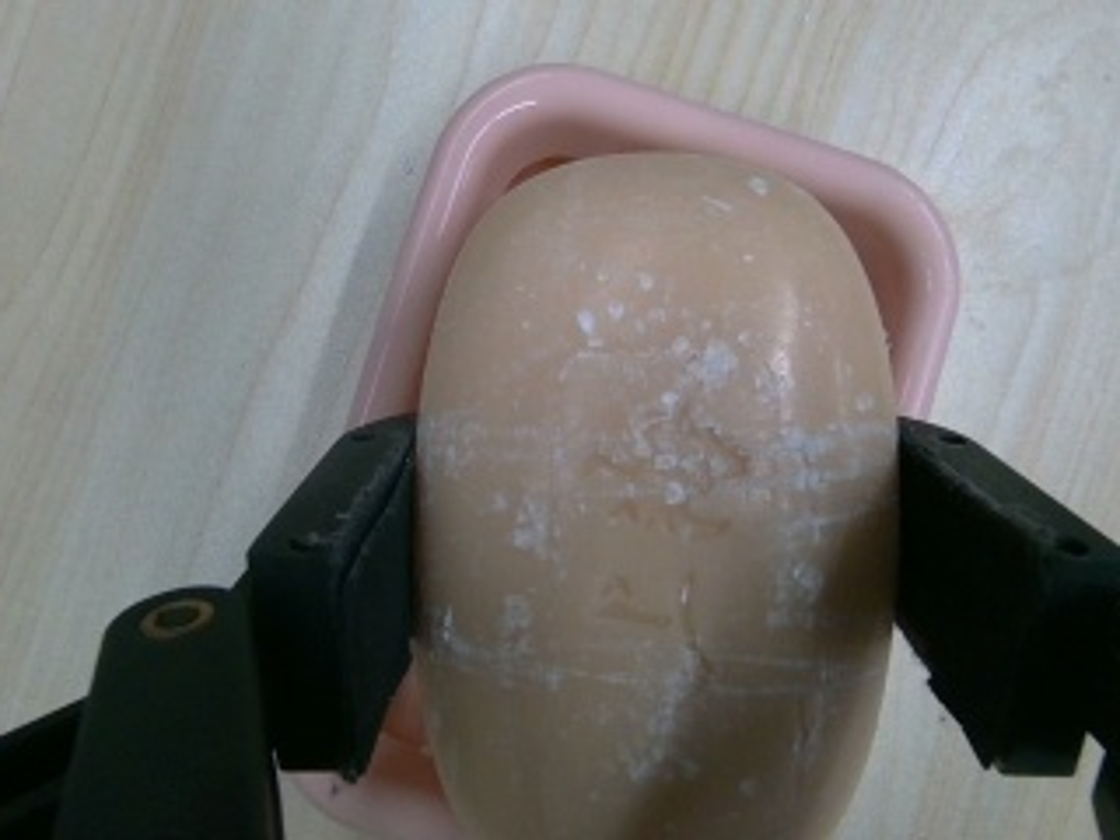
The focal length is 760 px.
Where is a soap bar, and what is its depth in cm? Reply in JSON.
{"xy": [656, 432], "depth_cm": 7.7}
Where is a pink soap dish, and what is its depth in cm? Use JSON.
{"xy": [551, 113], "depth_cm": 12.0}
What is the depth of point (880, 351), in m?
0.086
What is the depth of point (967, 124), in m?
0.150
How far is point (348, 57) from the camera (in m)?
0.144
